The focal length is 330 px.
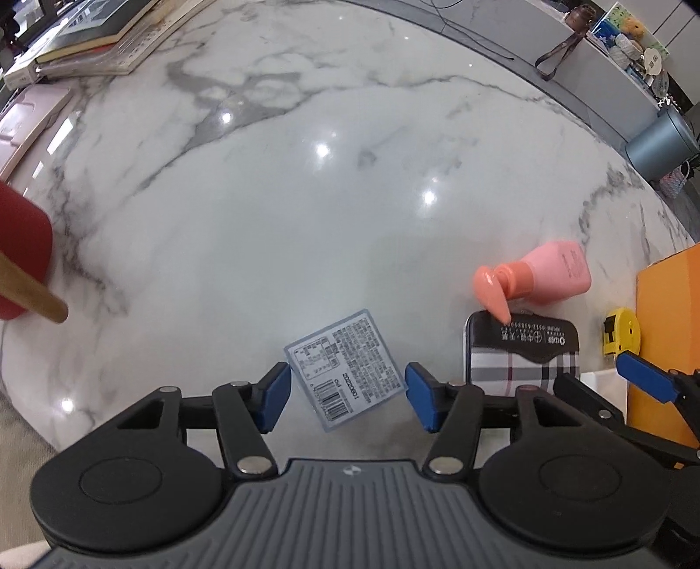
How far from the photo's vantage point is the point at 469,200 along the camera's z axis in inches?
9.84

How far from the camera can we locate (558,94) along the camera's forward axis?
107.7 centimetres

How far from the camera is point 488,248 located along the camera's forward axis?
240 mm

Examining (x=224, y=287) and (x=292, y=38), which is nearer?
(x=224, y=287)

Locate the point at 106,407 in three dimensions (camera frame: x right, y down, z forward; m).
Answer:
(-0.160, 0.075, 0.159)

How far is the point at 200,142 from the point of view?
0.22 m

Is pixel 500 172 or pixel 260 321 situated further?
pixel 500 172

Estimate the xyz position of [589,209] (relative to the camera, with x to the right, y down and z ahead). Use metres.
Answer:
(0.266, -0.093, 0.286)

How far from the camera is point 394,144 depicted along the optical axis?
252 mm

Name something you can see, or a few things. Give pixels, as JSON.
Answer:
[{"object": "red cup", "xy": [22, 244]}, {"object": "clear plastic box", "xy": [345, 367]}]

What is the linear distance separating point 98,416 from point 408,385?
198mm

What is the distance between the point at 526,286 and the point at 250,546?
0.22 metres

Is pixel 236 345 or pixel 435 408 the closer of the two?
pixel 435 408

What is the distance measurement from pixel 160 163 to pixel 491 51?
149.6cm

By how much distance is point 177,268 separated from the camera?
19.4 centimetres

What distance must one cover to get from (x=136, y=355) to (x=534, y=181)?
367 millimetres

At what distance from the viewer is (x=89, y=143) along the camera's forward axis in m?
0.20

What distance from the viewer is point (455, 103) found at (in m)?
0.28
